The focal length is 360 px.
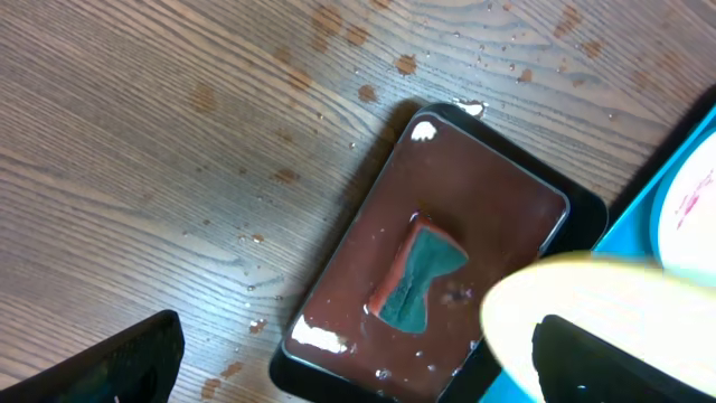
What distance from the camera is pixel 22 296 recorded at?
12.02 inches

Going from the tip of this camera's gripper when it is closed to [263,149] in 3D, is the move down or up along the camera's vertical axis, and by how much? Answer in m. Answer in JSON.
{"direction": "up", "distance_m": 0.076}

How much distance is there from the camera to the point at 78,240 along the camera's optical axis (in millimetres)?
298

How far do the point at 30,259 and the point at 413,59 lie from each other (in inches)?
13.91

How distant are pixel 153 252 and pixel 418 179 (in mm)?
233

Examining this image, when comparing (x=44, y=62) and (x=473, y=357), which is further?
(x=473, y=357)

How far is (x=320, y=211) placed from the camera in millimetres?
310

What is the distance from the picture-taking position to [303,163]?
0.981ft

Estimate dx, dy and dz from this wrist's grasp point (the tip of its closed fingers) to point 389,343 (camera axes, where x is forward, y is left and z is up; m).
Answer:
(0.249, -0.029, -0.100)

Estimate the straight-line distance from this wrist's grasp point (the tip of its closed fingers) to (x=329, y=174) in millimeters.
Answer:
217

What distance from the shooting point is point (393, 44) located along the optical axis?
28.2 centimetres

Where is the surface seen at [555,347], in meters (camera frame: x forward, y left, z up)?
(0.086, -0.047, -0.035)

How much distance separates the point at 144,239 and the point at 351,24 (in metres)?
0.242

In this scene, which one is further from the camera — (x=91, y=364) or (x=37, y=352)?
(x=37, y=352)

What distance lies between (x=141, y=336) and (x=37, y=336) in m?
0.345

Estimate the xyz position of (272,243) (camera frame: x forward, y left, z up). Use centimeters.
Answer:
(31.3, 7.5, -3.5)

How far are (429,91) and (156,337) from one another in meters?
0.264

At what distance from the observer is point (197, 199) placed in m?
0.299

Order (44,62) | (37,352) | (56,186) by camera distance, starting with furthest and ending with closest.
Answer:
1. (37,352)
2. (56,186)
3. (44,62)

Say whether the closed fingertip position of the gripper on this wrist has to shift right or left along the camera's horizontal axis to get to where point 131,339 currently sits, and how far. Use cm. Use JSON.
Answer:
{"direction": "left", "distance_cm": 4.7}

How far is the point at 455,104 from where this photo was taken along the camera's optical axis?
298 mm

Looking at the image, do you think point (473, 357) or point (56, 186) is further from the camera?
point (473, 357)

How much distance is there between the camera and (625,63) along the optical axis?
30.2cm

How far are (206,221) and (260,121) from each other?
0.095 metres

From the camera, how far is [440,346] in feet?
1.151

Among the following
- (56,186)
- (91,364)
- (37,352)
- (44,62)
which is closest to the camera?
(91,364)

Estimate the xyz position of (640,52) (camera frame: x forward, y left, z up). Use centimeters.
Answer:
(30.0, -23.4, 12.5)
